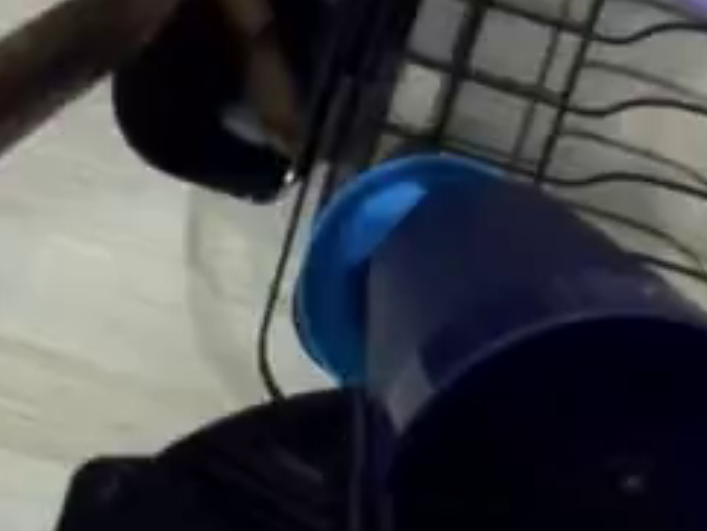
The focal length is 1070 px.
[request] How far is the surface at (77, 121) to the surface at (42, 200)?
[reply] 3.4 centimetres
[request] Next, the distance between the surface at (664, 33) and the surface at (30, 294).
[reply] 26.6 centimetres
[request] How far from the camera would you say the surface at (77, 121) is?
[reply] 41.5 centimetres
